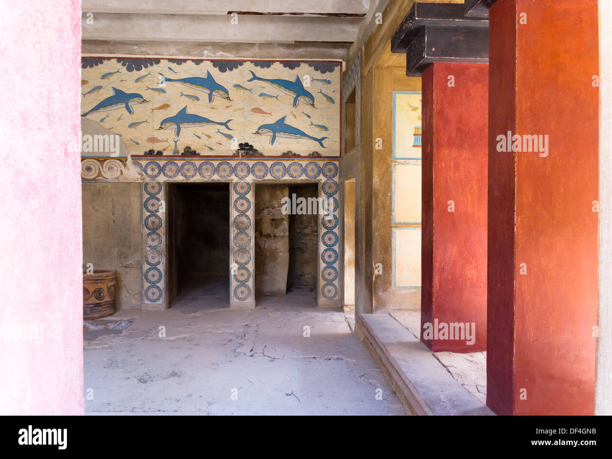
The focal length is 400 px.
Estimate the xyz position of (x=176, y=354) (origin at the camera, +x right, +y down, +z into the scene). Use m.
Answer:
(-1.46, 1.41, 4.51)

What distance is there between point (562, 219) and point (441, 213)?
1.28 meters

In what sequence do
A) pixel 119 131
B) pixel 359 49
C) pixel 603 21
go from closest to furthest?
1. pixel 603 21
2. pixel 359 49
3. pixel 119 131

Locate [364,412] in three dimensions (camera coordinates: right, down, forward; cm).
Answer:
(45, 140, 306)

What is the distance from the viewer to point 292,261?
28.4 feet

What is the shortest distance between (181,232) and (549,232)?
824cm

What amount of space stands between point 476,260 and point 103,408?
328 cm

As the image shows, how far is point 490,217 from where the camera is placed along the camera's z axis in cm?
225

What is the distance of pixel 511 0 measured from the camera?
2020 millimetres

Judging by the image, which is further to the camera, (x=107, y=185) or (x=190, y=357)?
(x=107, y=185)

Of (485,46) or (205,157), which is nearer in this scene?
(485,46)

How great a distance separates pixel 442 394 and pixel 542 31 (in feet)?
7.12

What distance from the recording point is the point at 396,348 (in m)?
3.56

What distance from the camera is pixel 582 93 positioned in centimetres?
196

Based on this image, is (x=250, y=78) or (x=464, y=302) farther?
(x=250, y=78)

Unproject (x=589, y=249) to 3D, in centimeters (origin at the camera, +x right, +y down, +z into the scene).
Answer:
(143, 10, 201)

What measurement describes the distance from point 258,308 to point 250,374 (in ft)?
9.67

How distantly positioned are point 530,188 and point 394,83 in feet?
10.5

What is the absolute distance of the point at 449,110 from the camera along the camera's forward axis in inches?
128

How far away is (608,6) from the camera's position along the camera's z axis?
120 centimetres

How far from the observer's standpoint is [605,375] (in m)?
1.19

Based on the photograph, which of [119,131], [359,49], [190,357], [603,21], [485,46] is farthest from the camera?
[119,131]

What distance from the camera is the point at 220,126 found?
22.2 ft
